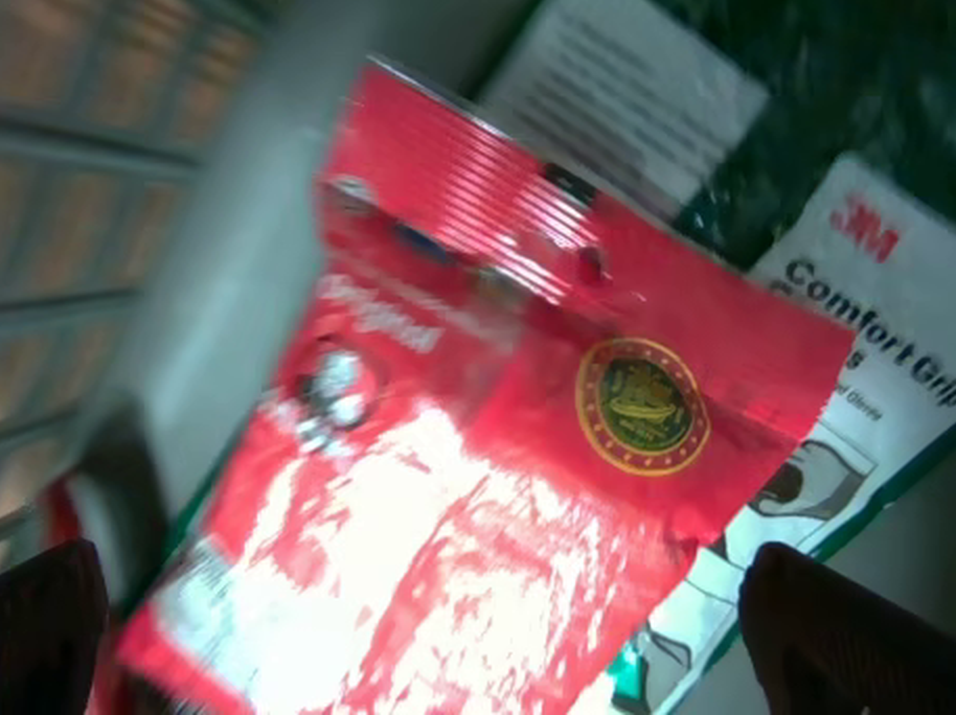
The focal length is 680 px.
Input: Robot, how far are your fingertips from the red pouch at 478,444, in cm? Number only.
Output: 4.7
Input: Need to know: does aligning with the white pack at 873,360 require a leftward move of the jaws?
Output: No.
Input: Camera distance of the white pack at 873,360, in cm? Number only.
Output: 14.9
